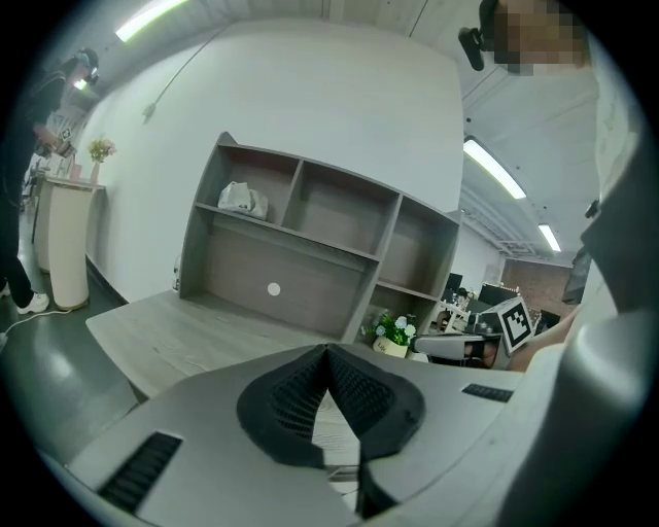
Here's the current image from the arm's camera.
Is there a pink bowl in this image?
nope
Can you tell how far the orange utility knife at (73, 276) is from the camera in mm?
no orange utility knife in view
